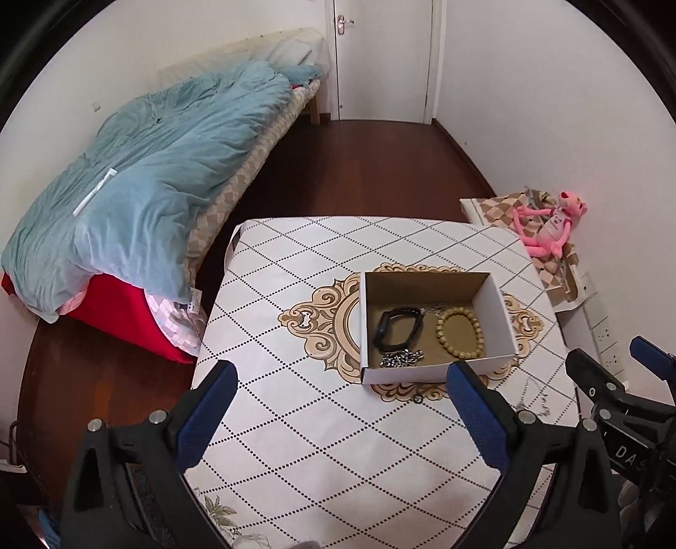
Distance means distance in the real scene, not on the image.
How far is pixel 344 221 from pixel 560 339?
44.6cm

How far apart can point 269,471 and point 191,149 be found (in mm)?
632

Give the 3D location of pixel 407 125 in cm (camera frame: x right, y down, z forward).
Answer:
(61.7, -148.0, 197.6)

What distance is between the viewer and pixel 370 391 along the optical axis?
29.4 centimetres

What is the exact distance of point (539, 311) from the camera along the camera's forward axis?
13.48 inches

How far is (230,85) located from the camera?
1125 millimetres

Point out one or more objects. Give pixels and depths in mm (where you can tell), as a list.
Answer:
- beaded bracelet (461,334)
- white cardboard box (499,315): 282 mm
- silver chain (402,359)
- blue duvet (161,169): 373 mm
- black wristband (395,330): 339 mm

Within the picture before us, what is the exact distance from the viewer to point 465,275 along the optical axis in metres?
0.310

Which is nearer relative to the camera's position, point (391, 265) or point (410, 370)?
point (410, 370)

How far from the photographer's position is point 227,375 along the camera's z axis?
9.7 cm

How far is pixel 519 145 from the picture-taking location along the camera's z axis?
2.818ft

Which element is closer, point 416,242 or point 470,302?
point 470,302

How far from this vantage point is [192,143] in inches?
18.82

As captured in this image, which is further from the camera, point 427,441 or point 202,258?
point 202,258

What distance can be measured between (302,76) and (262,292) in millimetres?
1673

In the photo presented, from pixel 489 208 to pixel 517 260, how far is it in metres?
0.531

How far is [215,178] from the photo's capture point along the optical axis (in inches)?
20.08

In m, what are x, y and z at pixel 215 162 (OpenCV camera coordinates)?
(-0.290, -0.290, 0.503)
